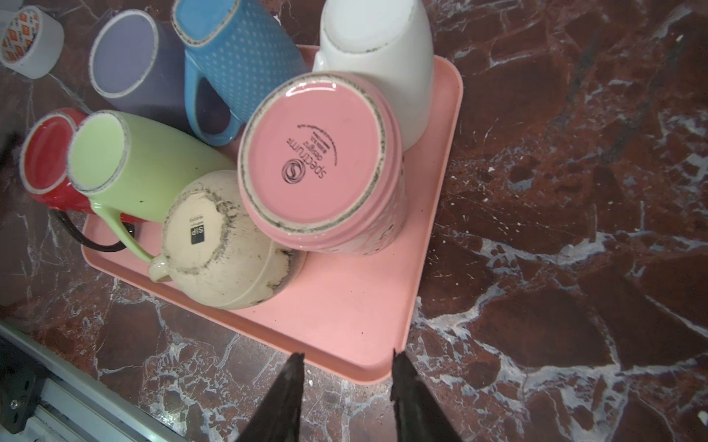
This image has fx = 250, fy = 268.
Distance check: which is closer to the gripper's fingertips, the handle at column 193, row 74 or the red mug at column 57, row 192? the handle
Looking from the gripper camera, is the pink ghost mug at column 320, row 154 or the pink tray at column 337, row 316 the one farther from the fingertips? the pink tray
